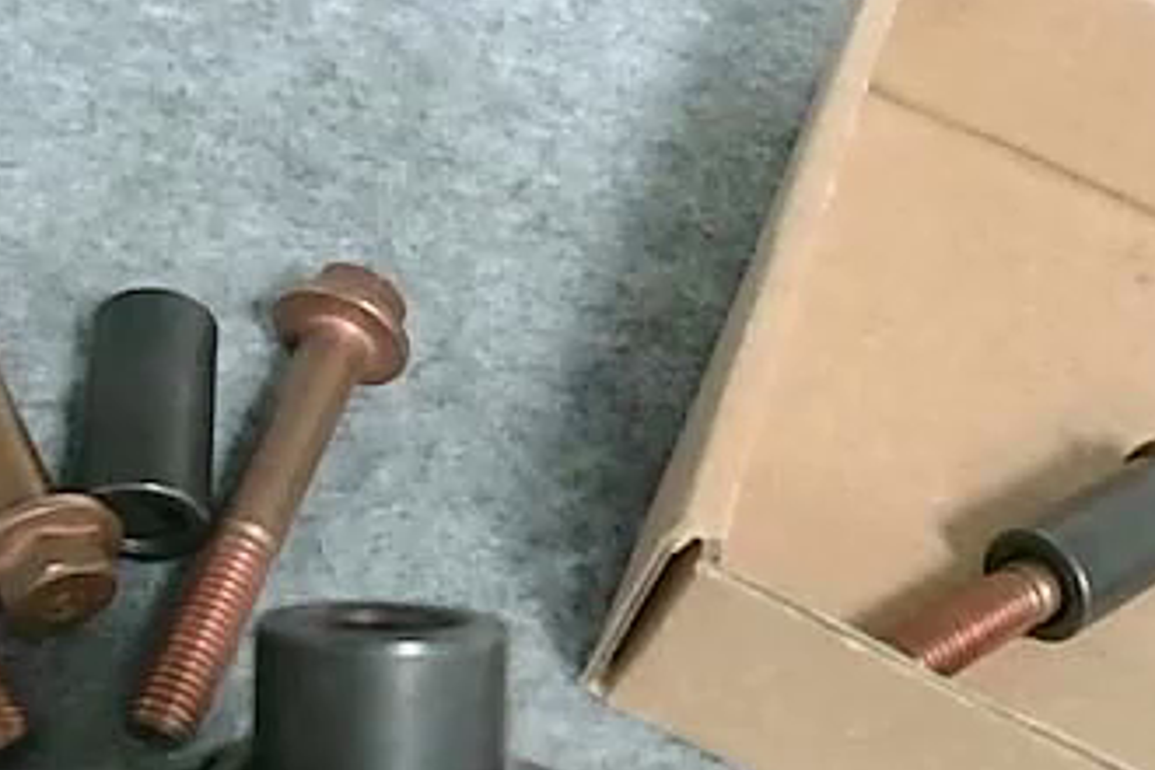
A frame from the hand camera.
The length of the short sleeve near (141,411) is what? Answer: ~3.7 centimeters
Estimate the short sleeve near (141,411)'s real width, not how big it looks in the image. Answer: ~1.9 centimeters
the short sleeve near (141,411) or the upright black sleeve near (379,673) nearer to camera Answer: the upright black sleeve
